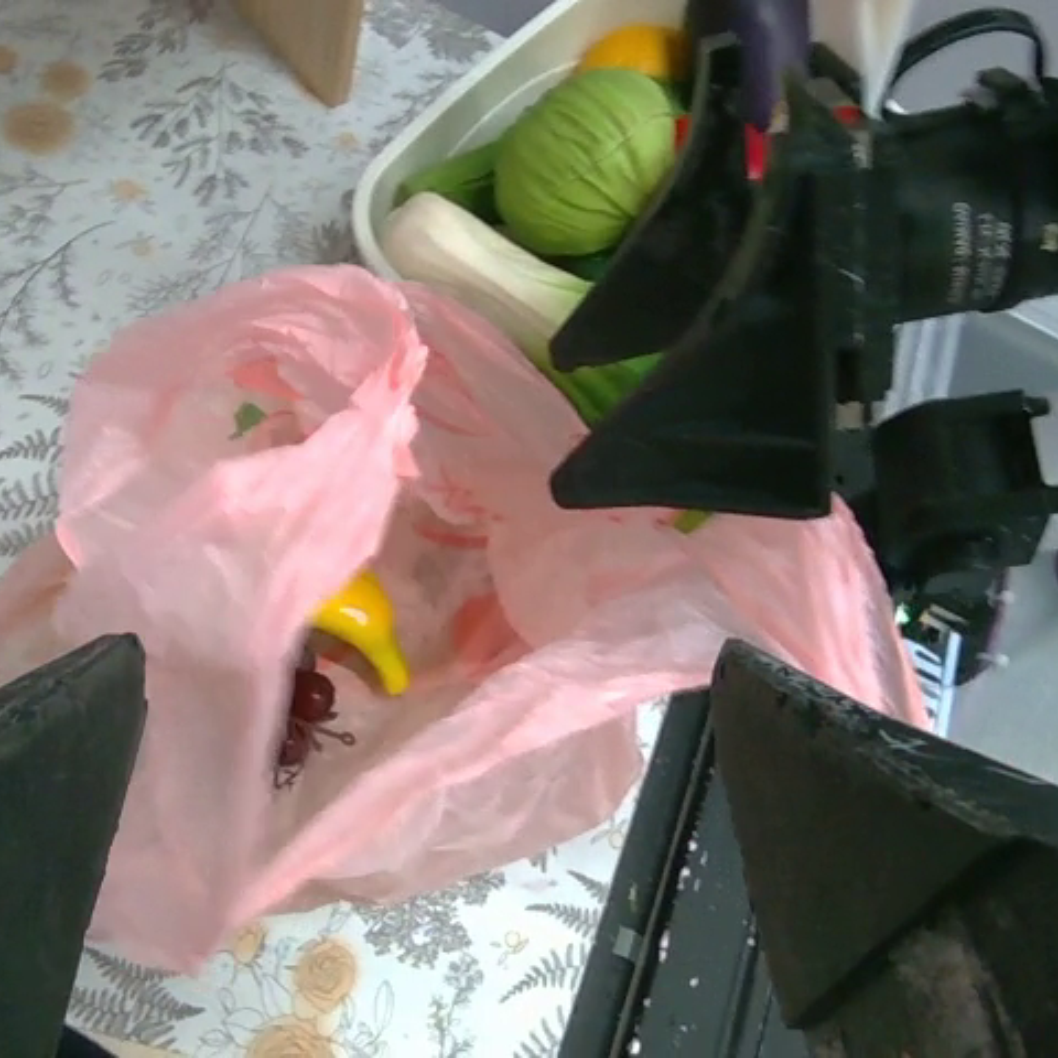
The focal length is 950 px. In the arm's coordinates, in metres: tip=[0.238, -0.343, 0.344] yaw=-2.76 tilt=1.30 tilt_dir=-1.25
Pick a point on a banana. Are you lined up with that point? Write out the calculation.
Banana: pixel (366, 624)
Going straight down, the gripper lands at: (278, 857)
Offset right in the picture ≈ 0.031 m
Offset up in the picture ≈ 0.099 m
Picture right, in the arm's axes = (cos(yaw), sin(yaw)) = (cos(-2.76), sin(-2.76)) = (-0.928, -0.372)
Picture up, in the arm's axes = (-sin(yaw), cos(yaw)) = (0.372, -0.928)
Move = offset right · picture right + offset up · picture up = 0.031 · (-0.928, -0.372) + 0.099 · (0.372, -0.928) = (0.008, -0.103) m
Target = tip + move = (0.238, -0.343) + (0.008, -0.103) = (0.246, -0.446) m
Length of the move = √(0.008² + (-0.103)²) = 0.103 m
Lined up (within 0.02 m)? 0.103 ≥ 0.02, so no
